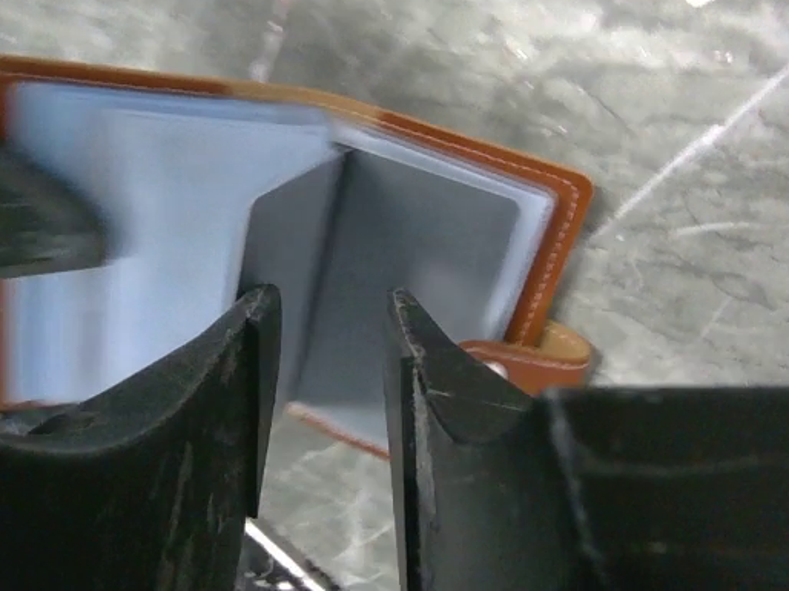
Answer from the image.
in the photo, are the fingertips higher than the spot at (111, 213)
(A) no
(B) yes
A
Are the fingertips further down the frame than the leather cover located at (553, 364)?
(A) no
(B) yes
A
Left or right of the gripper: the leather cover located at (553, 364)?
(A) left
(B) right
B
